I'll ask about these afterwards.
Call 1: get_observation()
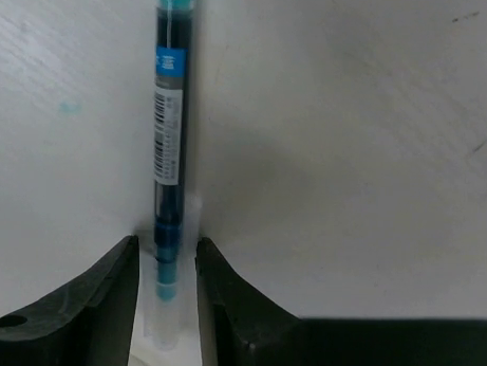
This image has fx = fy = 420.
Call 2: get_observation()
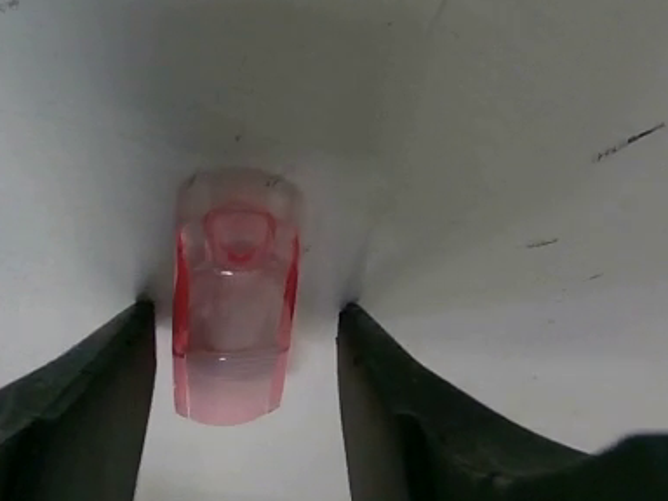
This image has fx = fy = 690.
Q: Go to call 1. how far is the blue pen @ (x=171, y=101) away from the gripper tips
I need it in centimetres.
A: That's about 6cm.
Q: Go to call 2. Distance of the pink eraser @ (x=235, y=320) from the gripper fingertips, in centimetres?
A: That's about 3cm.
